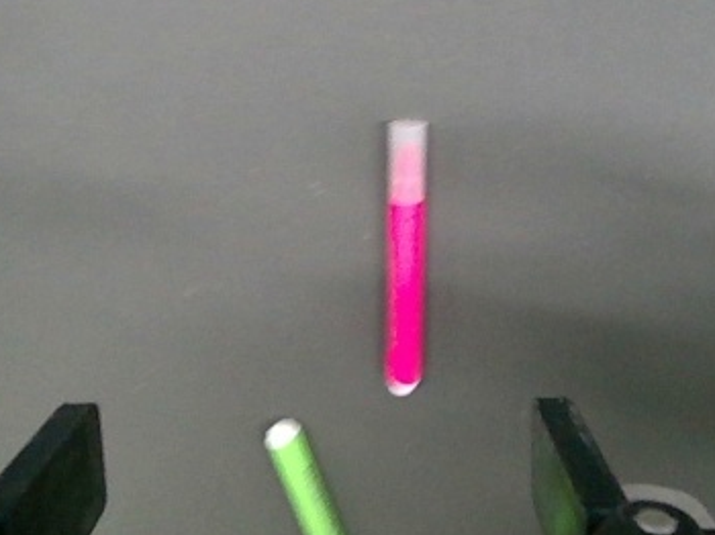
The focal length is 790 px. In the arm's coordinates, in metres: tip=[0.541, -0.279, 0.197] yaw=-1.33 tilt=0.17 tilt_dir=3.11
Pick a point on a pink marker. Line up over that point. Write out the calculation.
Pink marker: at (405, 258)
Going straight down, the gripper lands at: (366, 183)
Offset right in the picture: about 0.017 m
Offset up in the picture: about -0.033 m
Picture right, in the arm's axes = (cos(yaw), sin(yaw)) = (cos(-1.33), sin(-1.33)) = (0.238, -0.971)
Picture up, in the arm's axes = (-sin(yaw), cos(yaw)) = (0.971, 0.238)
Move = offset right * picture right + offset up * picture up = 0.017 * (0.238, -0.971) + (-0.033) * (0.971, 0.238) = (-0.028, -0.024) m
Goal = tip + move = (0.541, -0.279) + (-0.028, -0.024) = (0.513, -0.303) m
Distance to move = sqrt((-0.028)^2 + (-0.024)^2) = 0.037 m
Lined up before the move (within 0.02 m)? 0.037 >= 0.02, so no
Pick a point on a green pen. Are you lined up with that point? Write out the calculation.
Green pen: at (321, 525)
Going straight down, the gripper lands at: (366, 183)
Offset right in the picture: about -0.028 m
Offset up in the picture: about -0.180 m
Picture right, in the arm's axes = (cos(yaw), sin(yaw)) = (cos(-1.33), sin(-1.33)) = (0.238, -0.971)
Picture up, in the arm's axes = (-sin(yaw), cos(yaw)) = (0.971, 0.238)
Move = offset right * picture right + offset up * picture up = -0.028 * (0.238, -0.971) + (-0.180) * (0.971, 0.238) = (-0.181, -0.016) m
Goal = tip + move = (0.541, -0.279) + (-0.181, -0.016) = (0.360, -0.295) m
Distance to move = sqrt((-0.181)^2 + (-0.016)^2) = 0.182 m
Lined up (within 0.02 m)? 0.182 >= 0.02, so no
